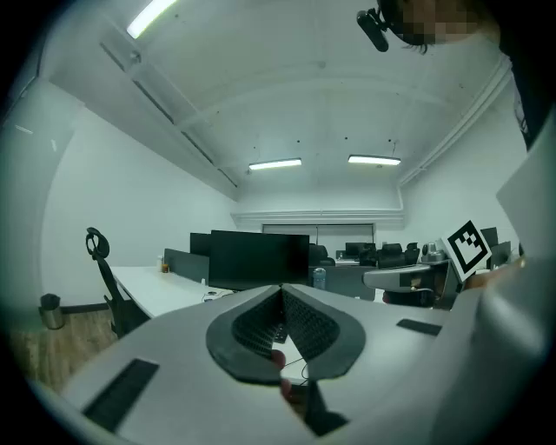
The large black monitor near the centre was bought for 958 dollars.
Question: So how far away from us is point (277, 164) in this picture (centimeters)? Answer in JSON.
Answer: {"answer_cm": 274}

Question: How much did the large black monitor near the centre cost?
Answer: 958 dollars

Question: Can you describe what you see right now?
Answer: I see an office with desks, dark monitors and chairs under ceiling lights, with gripper jaws in front of me and a person partly visible at the upper right.

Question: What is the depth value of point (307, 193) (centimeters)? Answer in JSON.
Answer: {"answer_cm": 383}

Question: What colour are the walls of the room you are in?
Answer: White

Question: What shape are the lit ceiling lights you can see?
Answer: Long, thin rectangles

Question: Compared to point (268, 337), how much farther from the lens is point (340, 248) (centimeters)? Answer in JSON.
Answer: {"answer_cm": 353}

